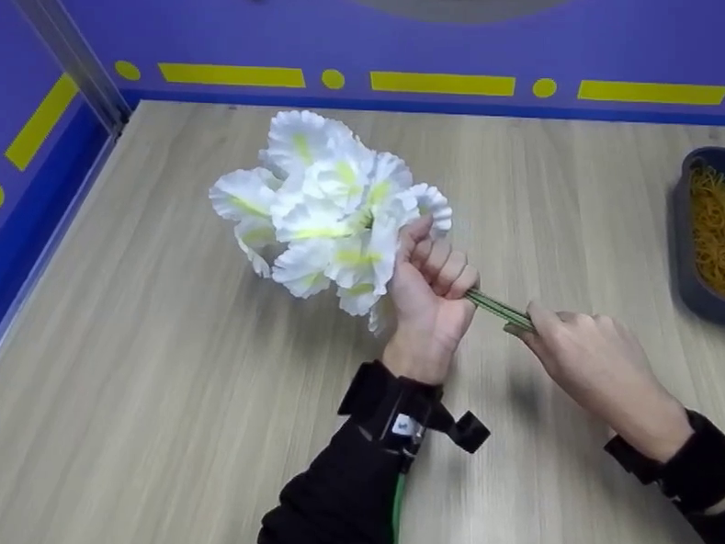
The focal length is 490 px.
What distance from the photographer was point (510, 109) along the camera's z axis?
2.387ft

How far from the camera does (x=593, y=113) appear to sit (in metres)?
0.703

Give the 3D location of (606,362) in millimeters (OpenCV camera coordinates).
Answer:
(200, 75, 376)

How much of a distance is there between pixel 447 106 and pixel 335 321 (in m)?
0.392

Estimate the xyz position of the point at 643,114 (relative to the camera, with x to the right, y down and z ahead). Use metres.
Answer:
(0.435, -0.246, 0.692)

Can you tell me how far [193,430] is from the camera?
55.3 centimetres

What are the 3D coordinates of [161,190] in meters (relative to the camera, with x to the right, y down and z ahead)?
(-0.279, -0.116, 0.738)

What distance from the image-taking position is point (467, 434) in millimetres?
399

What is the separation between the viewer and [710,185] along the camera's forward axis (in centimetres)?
59.1

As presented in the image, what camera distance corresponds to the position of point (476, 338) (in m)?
0.563

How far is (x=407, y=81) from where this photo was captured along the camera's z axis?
0.730m

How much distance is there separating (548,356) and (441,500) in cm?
18.8

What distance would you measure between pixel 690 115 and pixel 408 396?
2.106 ft

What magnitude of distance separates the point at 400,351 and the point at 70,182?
0.661 metres

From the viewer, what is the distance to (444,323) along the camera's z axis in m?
0.413

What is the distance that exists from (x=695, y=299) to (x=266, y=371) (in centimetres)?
51.3

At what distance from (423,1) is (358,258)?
39.4 cm

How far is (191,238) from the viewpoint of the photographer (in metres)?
0.687
